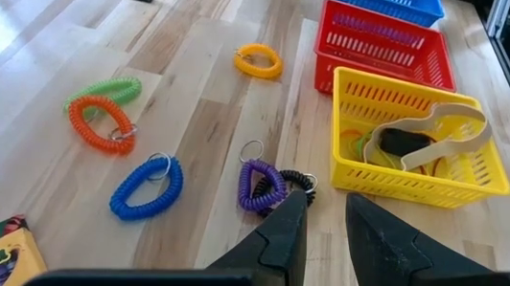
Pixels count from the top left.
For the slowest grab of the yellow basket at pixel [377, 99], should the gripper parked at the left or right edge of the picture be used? left
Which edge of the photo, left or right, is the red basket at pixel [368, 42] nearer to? right
